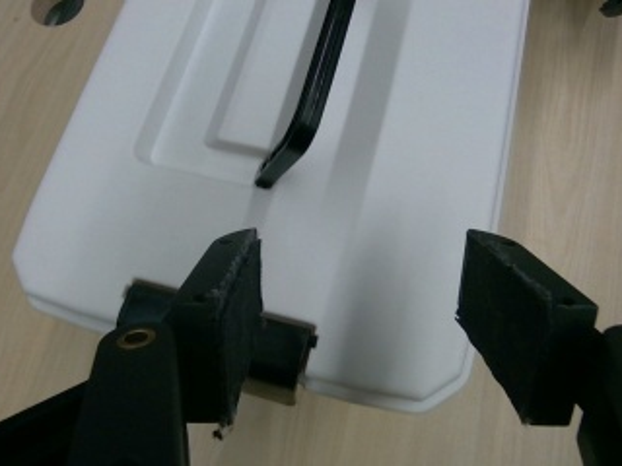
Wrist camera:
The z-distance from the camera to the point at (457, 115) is 164 millimetres.
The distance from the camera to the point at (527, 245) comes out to 289 millimetres.
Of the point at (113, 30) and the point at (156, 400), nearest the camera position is the point at (156, 400).
